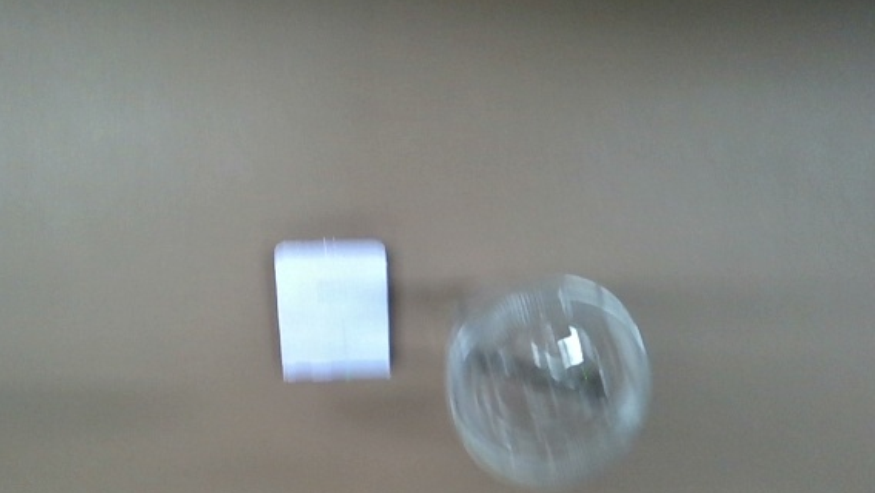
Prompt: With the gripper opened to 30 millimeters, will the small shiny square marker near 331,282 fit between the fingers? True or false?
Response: False.

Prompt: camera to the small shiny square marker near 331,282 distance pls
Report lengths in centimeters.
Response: 40.9

